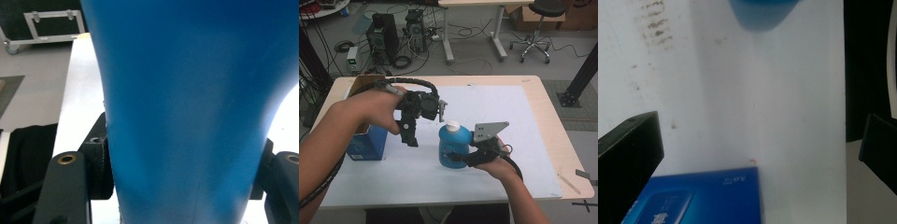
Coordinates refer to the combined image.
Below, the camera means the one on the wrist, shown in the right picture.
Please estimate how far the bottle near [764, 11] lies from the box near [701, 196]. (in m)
0.257 m

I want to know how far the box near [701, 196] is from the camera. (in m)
0.272 m

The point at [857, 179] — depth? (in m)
1.036 m

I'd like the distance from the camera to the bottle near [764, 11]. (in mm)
255 mm

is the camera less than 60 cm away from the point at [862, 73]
yes

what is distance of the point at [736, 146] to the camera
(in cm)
31.5 cm

